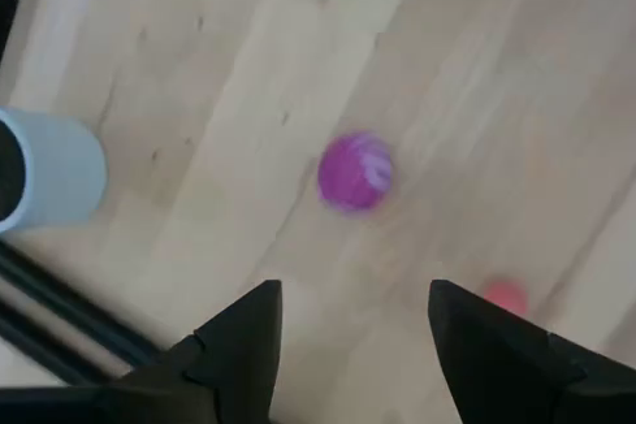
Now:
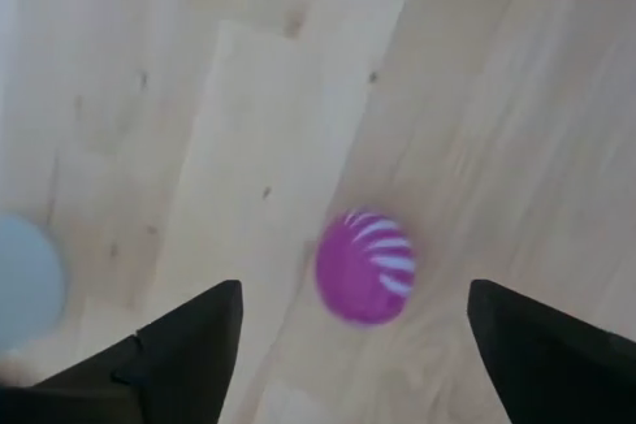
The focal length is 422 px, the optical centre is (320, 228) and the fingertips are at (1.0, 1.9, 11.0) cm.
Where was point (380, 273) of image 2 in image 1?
[365, 170]
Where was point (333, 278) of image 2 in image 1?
[330, 177]
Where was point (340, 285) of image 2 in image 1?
[334, 182]
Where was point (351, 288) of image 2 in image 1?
[343, 183]
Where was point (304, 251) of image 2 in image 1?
[308, 166]
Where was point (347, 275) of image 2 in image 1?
[341, 175]
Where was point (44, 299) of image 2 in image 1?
[89, 190]
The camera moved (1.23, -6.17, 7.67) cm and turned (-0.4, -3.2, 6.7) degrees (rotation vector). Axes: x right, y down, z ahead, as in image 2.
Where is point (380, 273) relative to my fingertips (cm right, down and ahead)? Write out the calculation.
Match in image 1: (365, 170)
Lens distortion: small
Without the rotation = (365, 170) rotated by (0.4, 3.2, -6.7) degrees = (382, 160)
Disparity in y = 160 − 273 = -113 px
Pixels from centre = 160 − 228 = -68 px
Depth = (focal length × move down − pixels from centre × move ahead) / disparity = (422 × (-6.17) − (-68) × 7.67) / (-113) = (-2603.74 − (-521.56)) / (-113) = -2082.18 / (-113) = 18.4 cm
Right of the camera = (x − centre x) × depth / focal length = (380 − 320) × 18.4 / 422 = 2.6 cm
Down from the camera = (y − centre y) × depth / focal length = (273 − 228) × 18.4 / 422 = 2.0 cm
From the fingertips = (right, down, depth) − fingertips = (2.6, 2.0, 18.4) − (1.0, 1.9, 11.0) = (1.6, 0.1, 7.4) cm
Would closing now pinch that exact spot? no
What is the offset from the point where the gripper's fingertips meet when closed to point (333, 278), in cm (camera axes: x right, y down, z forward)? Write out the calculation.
Match in image 1: (330, 177)
Lens distortion: small
Without the rotation = (330, 177) rotated by (0.4, 3.2, -6.7) degrees = (347, 172)
Disparity in y = 172 − 278 = -106 px
Pixels from centre = 172 − 228 = -56 px
Depth = (focal length × move down − pixels from centre × move ahead) / disparity = (422 × (-6.17) − (-56) × 7.67) / (-106) = (-2603.74 − (-429.52)) / (-106) = -2174.22 / (-106) = 20.5 cm
Right of the camera = (x − centre x) × depth / focal length = (333 − 320) × 20.5 / 422 = 0.6 cm
Down from the camera = (y − centre y) × depth / focal length = (278 − 228) × 20.5 / 422 = 2.4 cm
From the fingertips = (right, down, depth) − fingertips = (0.6, 2.4, 20.5) − (1.0, 1.9, 11.0) = (-0.4, 0.5, 9.5) cm
Would closing now pinch that exact spot? no
